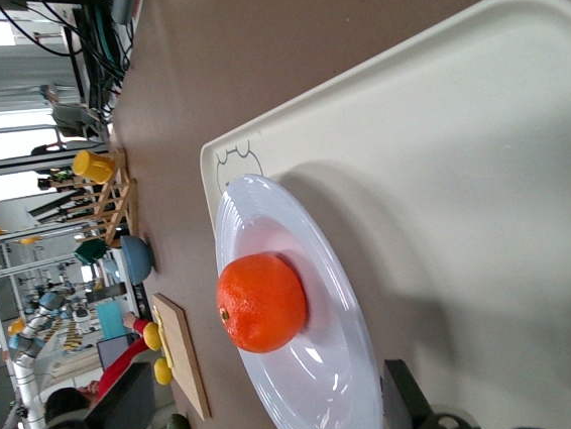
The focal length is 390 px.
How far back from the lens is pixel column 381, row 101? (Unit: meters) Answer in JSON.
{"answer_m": 0.191}
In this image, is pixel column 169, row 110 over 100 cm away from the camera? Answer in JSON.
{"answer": false}
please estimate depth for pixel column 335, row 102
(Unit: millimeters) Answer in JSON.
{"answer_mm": 223}
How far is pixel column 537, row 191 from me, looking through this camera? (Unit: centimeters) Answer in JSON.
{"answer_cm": 13.4}
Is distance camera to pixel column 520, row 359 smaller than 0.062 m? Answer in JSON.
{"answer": false}
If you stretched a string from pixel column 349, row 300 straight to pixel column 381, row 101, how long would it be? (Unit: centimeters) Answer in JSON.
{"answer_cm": 10.2}
